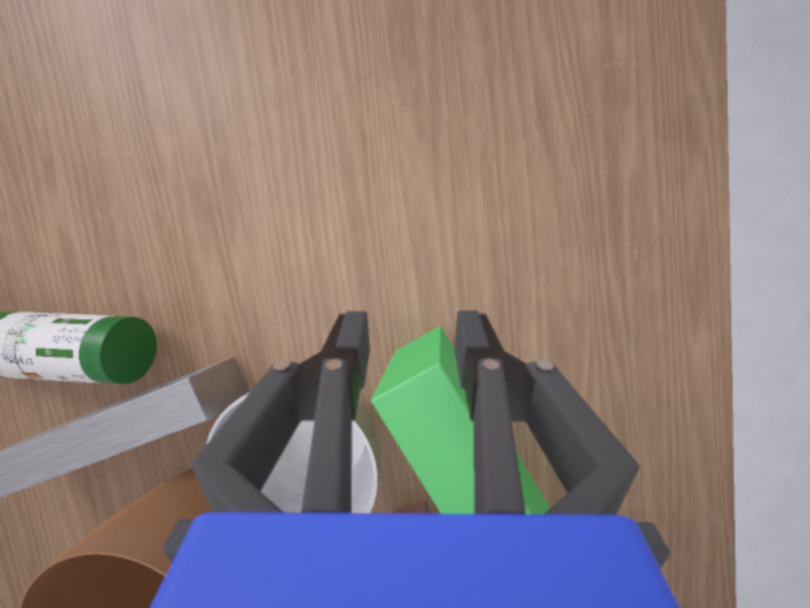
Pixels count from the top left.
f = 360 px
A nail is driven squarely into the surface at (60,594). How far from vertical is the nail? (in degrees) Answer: 89
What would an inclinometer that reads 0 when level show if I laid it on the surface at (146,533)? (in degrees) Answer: 89
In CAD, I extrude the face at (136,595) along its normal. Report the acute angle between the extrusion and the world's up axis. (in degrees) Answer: 84
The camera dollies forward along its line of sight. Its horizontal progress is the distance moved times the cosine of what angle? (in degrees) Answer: 80
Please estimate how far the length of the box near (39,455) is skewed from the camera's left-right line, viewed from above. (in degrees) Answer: 22
